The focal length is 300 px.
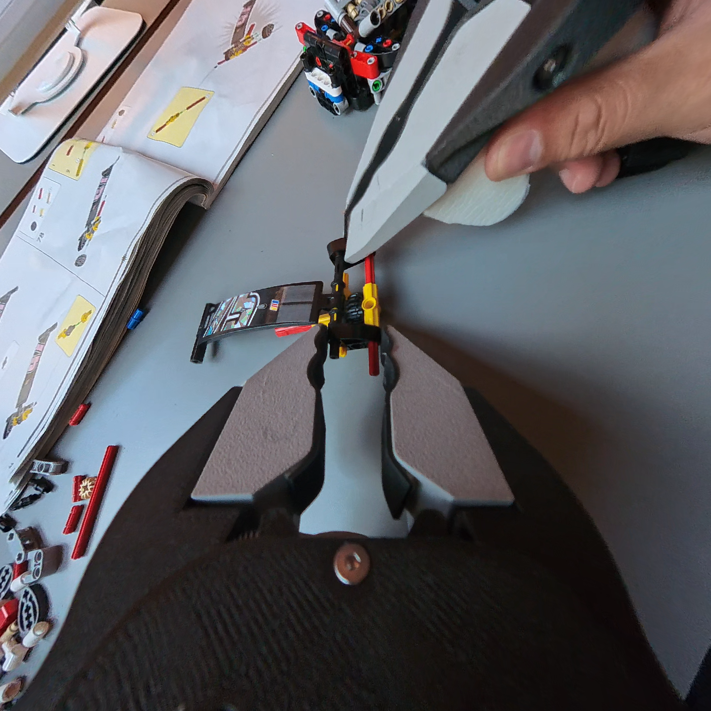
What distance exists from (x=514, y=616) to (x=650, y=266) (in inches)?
6.30

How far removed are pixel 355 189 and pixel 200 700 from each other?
0.16 metres

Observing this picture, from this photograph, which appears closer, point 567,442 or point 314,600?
point 314,600

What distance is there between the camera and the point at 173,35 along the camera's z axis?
1.014 feet

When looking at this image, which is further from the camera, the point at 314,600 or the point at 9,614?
the point at 9,614

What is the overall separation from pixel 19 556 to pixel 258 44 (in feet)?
1.38

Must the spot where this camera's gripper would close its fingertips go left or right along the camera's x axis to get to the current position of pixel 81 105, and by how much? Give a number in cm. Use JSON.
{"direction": "left", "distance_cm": 31.4}

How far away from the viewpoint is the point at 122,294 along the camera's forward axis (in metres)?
0.20

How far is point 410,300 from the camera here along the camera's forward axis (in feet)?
0.53

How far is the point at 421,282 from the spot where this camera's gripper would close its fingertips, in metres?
0.04

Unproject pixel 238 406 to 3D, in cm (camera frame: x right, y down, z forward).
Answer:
(-3.4, 1.5, 8.6)

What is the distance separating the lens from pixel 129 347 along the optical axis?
213 millimetres

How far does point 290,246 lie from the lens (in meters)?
0.20

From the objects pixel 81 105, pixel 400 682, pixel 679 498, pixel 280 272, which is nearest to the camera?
pixel 400 682

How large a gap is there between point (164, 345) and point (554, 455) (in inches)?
9.19

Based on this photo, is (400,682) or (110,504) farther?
(110,504)

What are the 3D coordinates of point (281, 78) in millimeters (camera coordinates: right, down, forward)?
(-59, -222, 239)

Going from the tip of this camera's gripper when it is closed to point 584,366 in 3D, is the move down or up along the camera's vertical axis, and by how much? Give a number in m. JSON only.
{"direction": "down", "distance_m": 0.020}

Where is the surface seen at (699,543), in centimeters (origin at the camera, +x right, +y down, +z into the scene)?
(12.1, 6.6, 10.5)

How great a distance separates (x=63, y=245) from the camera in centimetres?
25.1

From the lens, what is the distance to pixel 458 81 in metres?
0.09

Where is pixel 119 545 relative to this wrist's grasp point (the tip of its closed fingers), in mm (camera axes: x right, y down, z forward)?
(-44, 50, -97)

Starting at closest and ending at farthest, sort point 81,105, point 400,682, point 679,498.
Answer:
point 400,682 → point 679,498 → point 81,105

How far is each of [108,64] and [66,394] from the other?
1.303 ft

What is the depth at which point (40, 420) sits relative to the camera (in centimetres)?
20.1

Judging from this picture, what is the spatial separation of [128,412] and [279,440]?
0.18m

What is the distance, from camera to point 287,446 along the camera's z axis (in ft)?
0.24
